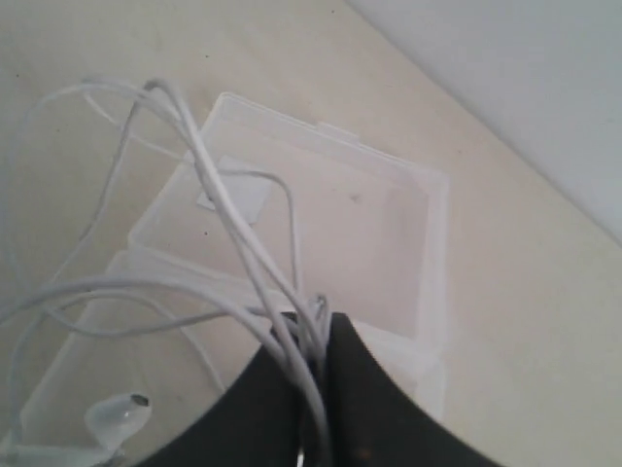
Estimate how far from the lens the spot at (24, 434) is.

0.129 meters

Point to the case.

(389, 244)

